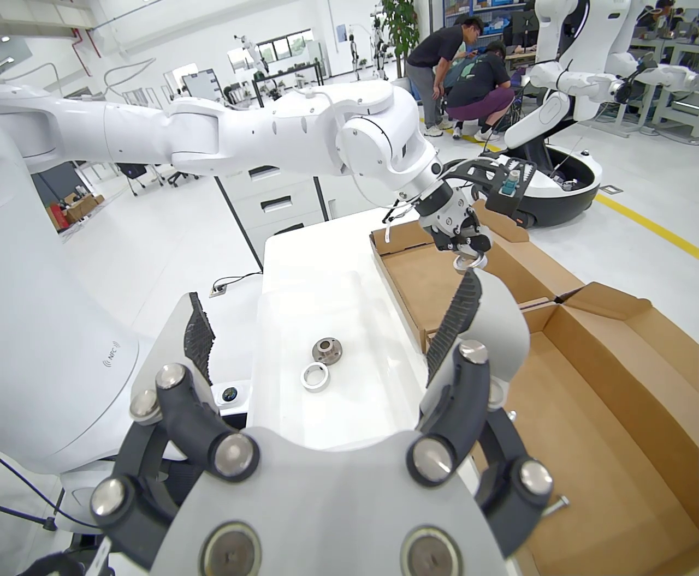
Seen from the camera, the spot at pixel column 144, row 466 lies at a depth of 0.2 ft.
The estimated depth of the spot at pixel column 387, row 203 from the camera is 3.8 ft.
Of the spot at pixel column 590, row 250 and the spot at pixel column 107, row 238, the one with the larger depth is the spot at pixel column 107, row 238.
